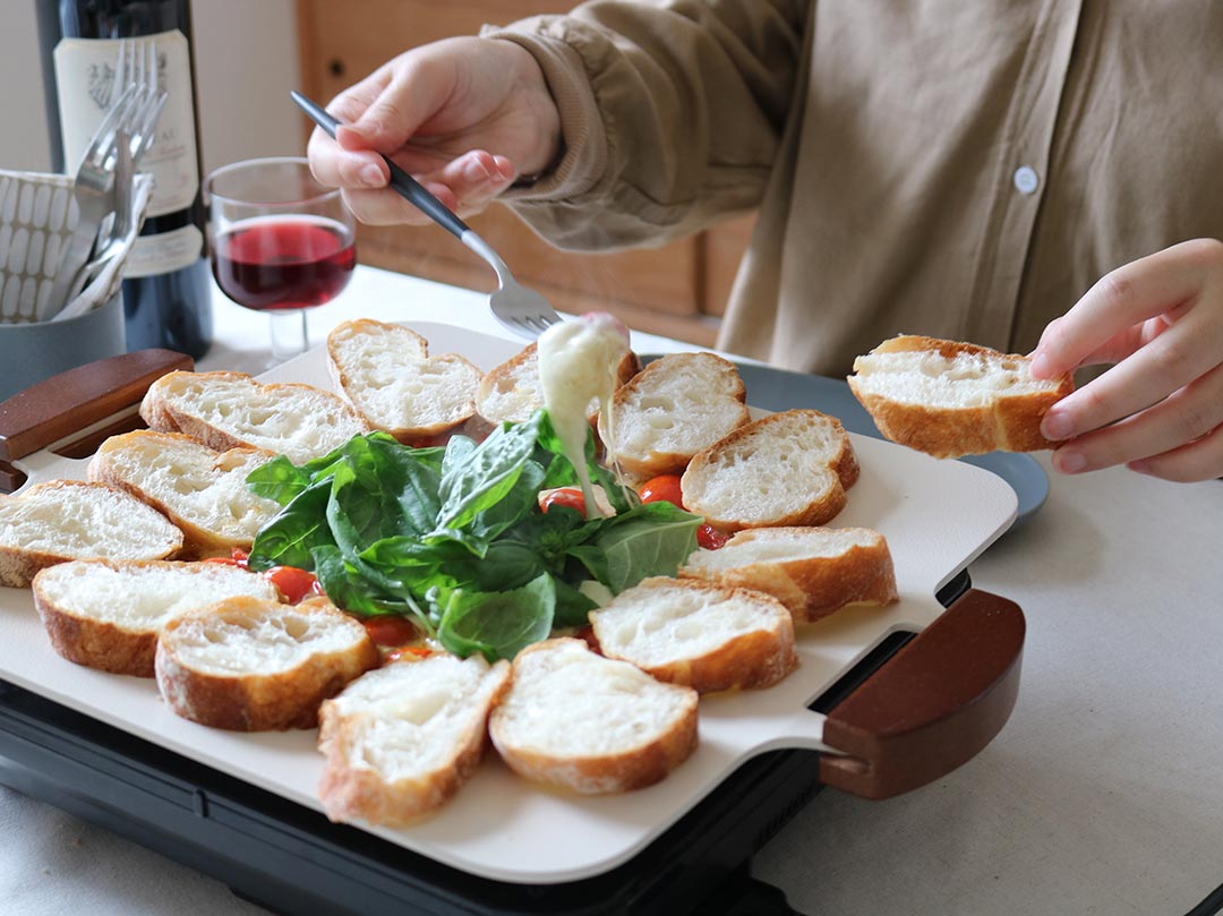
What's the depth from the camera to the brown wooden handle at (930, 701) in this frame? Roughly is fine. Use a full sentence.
Looking through the camera, the brown wooden handle at (930, 701) is about 686 mm away.
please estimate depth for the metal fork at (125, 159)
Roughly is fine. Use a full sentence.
The camera is separated from the metal fork at (125, 159) by 961 mm.
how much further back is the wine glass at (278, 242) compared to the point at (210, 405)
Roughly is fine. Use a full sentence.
Behind the point at (210, 405), at a greater camera distance, sits the wine glass at (278, 242), by 134 mm.
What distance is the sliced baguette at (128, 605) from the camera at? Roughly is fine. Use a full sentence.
The sliced baguette at (128, 605) lies at roughly 742 mm from the camera.
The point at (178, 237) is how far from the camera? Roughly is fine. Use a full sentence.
The photo places the point at (178, 237) at a depth of 1032 mm.
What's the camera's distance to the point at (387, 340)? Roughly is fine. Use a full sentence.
In camera coordinates, the point at (387, 340) has a depth of 950 mm.
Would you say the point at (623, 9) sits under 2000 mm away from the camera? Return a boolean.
true
